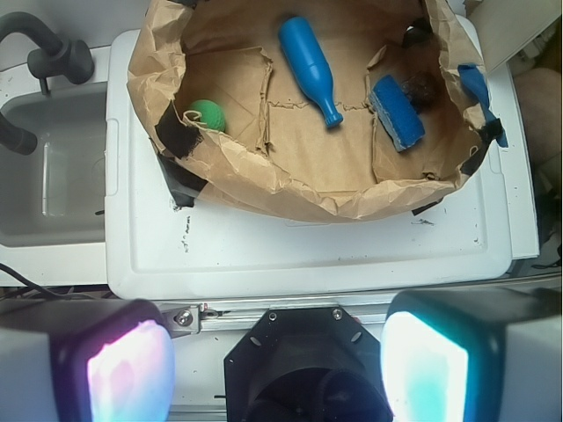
Give a pixel on a paper bag, and its distance along the optical axis in m. Write not visible for anything that's not in the picture. (265, 181), 0.17 metres
Check whether the camera can see a blue bottle. Yes or no? yes
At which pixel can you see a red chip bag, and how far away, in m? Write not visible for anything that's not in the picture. not visible
Camera distance of the blue sponge? No need to be exact. Write not visible for anything that's not in the picture. 0.27 metres
Find the real distance, not the image one, between pixel (320, 338) and pixel (374, 90). No need to be exact. 0.23 metres
